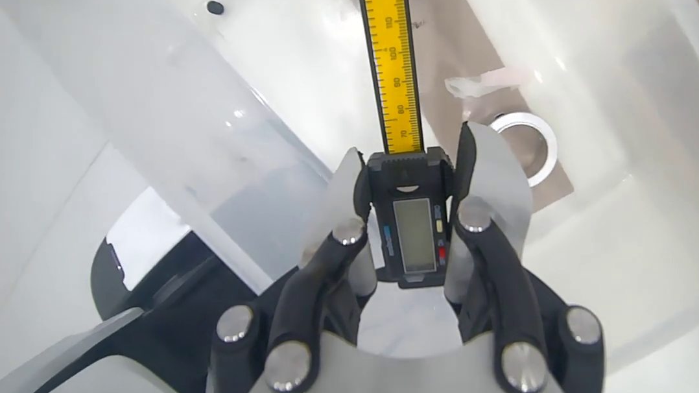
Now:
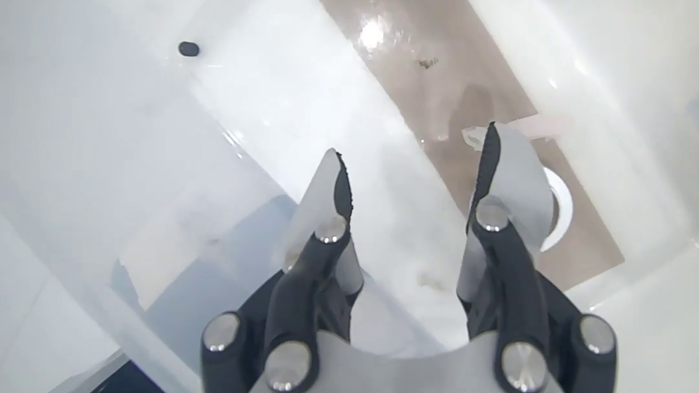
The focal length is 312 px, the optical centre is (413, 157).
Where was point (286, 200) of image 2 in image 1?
[293, 137]
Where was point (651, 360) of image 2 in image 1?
[600, 280]
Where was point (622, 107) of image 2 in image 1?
[570, 63]
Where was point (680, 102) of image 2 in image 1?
[616, 60]
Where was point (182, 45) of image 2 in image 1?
[210, 4]
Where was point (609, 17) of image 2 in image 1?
out of view
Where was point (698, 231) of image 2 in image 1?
[633, 167]
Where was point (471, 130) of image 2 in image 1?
[452, 80]
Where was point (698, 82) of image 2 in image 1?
[630, 43]
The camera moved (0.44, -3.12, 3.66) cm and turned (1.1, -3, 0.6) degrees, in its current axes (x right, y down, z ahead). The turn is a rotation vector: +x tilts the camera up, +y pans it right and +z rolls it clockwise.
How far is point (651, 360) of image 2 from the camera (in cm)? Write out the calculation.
Same point in image 1: (600, 280)
Lens distortion: too large to triangulate
Depth by eye ≈ 18.2 cm
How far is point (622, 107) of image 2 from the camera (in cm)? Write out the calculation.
Same point in image 1: (570, 63)
Lens distortion: small
Corrected for the turn = (570, 63) rotated by (-1.1, 3, -0.6) degrees = (589, 65)
Disparity in y = 65 - 107 = -42 px
Pixels from centre = 65 - 157 = -92 px
Depth = (focal length * move down - pixels from centre * move ahead) / disparity = (312 * (-3.12) - (-92) * 3.66) / (-42) = (-973.44 - (-336.72)) / (-42) = -636.72 / (-42) = 15.2 cm
